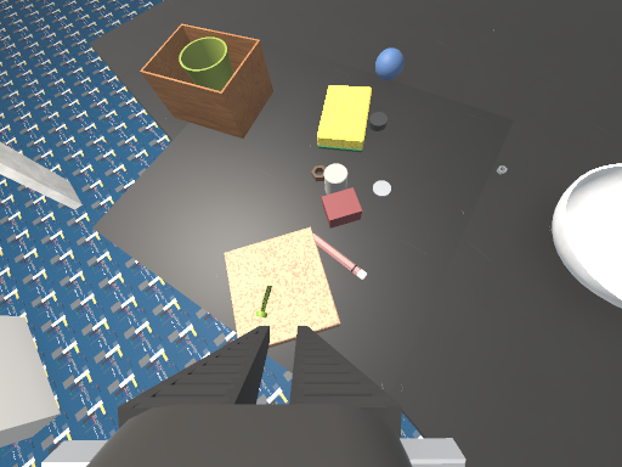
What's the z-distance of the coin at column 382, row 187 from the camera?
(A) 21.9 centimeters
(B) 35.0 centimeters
B

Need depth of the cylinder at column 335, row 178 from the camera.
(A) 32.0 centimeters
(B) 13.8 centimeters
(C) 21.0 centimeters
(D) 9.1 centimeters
A

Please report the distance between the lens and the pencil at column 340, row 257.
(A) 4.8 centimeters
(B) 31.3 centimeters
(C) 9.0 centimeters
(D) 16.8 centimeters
B

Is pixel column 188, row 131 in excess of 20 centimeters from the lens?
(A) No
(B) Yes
B

